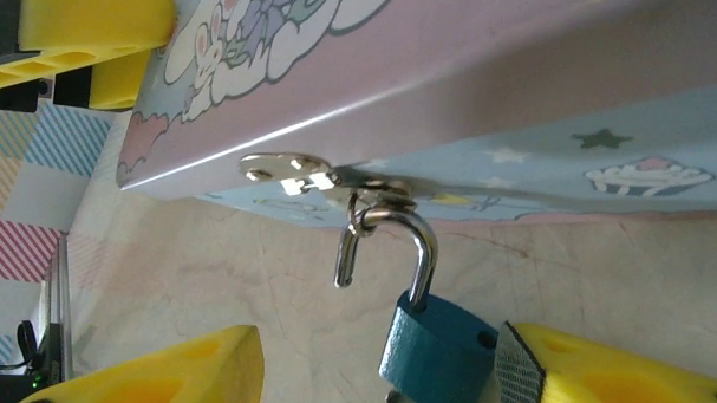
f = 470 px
From the jaws, how far left or right is the padlock at (437, 346) (meters)? Digits only. Count right as positive.

0.012

Which is nearer to the fingertips of the gripper, the silvery hasp at (295, 171) or the pale blue tin at (533, 30)?

silvery hasp

